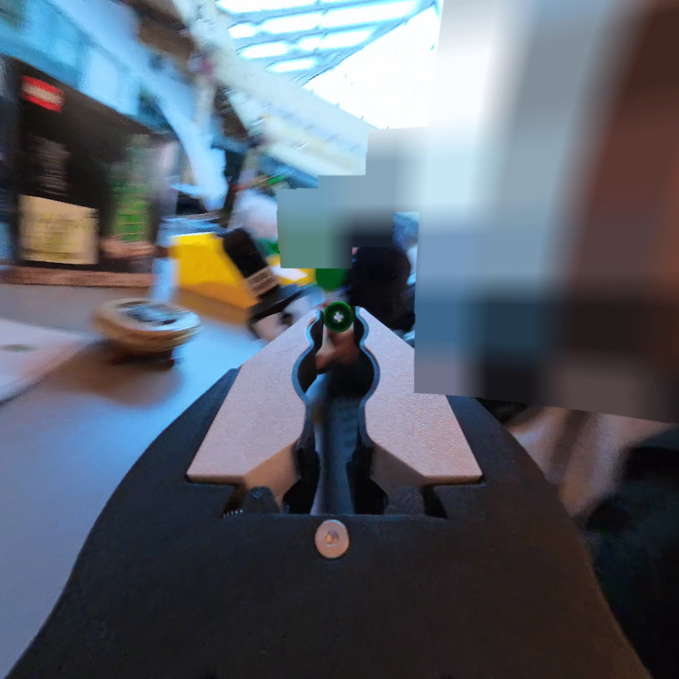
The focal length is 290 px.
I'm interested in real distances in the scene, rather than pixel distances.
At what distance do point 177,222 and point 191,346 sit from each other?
1187mm

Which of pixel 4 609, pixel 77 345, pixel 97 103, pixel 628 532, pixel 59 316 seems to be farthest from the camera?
pixel 97 103

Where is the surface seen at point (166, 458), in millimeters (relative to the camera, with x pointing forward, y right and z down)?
(68, -41, 28)

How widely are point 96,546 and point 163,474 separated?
1.5 cm

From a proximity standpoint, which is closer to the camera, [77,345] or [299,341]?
[299,341]

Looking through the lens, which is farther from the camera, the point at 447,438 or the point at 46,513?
the point at 46,513

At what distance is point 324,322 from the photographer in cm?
14.1

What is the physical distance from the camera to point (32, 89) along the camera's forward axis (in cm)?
33.6

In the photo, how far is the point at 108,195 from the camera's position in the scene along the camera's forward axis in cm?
43.9

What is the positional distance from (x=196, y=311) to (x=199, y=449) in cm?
51.9

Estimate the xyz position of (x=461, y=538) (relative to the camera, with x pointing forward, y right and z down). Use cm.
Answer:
(5.0, 2.1, 3.5)

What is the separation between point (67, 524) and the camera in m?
0.173

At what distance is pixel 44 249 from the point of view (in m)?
0.402

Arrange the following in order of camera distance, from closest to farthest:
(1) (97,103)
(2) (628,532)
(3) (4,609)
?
(3) (4,609)
(2) (628,532)
(1) (97,103)

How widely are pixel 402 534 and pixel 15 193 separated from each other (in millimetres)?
563

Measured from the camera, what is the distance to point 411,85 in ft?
15.712

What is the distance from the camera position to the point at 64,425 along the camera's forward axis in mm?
230

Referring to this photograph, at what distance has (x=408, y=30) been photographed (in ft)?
14.216

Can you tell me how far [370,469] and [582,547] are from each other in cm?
4.2

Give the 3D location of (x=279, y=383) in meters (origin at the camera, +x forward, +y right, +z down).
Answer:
(0.089, -0.019, 0.014)

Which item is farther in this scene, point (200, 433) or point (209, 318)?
point (209, 318)

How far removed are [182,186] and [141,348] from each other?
4121 millimetres

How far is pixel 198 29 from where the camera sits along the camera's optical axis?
460.0cm
